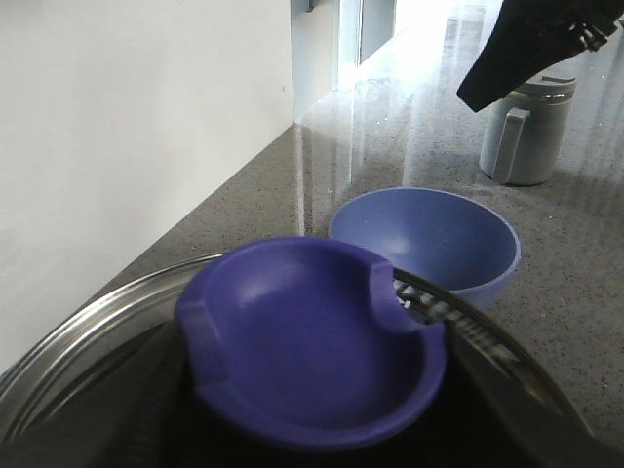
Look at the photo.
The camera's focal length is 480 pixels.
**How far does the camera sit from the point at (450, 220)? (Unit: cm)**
The camera is 43.5 cm from the point at (450, 220).

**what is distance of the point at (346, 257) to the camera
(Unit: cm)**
The camera is 11.8 cm from the point at (346, 257).

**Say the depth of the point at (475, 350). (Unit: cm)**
Depth: 10.0 cm.

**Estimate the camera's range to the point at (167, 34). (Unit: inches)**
17.3 in or so.

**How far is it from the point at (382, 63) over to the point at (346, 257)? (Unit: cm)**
Straight line: 97.5 cm.

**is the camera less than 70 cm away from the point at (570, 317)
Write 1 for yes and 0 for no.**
1

